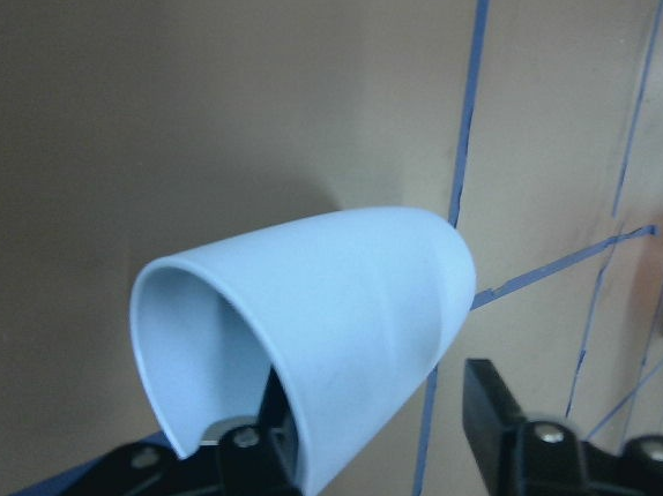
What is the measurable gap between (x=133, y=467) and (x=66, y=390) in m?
0.069

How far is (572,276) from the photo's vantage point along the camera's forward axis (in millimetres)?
449

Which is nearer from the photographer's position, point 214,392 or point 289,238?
point 289,238

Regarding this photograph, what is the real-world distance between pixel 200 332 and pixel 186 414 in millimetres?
26

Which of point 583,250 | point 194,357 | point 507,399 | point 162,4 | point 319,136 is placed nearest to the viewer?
point 507,399

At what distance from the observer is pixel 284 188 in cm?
19.9

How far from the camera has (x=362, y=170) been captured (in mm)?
229

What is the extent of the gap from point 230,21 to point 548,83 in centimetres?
24.5

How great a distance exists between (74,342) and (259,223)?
0.072m

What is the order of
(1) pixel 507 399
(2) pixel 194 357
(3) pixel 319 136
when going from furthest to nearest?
(3) pixel 319 136, (2) pixel 194 357, (1) pixel 507 399

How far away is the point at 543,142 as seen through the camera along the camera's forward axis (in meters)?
0.354

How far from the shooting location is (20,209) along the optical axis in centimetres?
13.8

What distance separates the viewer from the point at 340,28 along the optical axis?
0.664 feet

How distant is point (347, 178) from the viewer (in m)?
0.224

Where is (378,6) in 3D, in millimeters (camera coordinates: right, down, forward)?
(19, -97, 214)

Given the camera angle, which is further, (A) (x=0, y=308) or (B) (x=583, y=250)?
(B) (x=583, y=250)

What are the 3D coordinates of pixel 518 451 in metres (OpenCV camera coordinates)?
(0.037, 0.040, 0.104)

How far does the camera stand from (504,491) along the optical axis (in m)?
0.116

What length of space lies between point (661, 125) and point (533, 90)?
0.302m

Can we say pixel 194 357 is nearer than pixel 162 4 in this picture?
No

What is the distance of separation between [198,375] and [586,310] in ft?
1.400

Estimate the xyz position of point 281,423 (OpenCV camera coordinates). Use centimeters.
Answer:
(-1.2, 4.1, 12.4)

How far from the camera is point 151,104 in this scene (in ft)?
0.513
